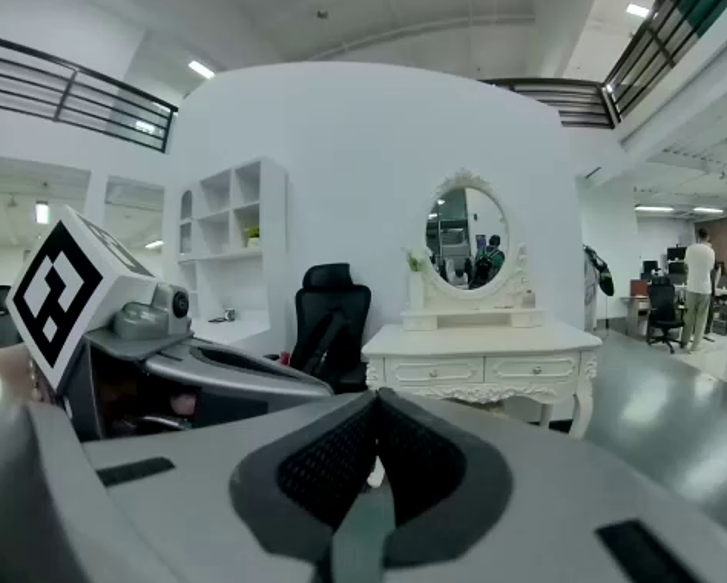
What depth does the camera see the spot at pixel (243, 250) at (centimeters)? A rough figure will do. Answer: About 142 cm from the camera.
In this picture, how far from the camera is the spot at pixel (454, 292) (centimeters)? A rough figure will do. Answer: 117 cm, roughly.
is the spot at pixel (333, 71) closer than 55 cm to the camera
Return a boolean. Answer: false
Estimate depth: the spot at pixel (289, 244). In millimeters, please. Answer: Depth: 1559 mm.
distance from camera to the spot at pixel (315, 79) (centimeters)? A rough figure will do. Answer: Approximately 142 cm.
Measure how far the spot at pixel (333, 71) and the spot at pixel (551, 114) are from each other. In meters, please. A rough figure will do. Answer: roughly 1.60 m
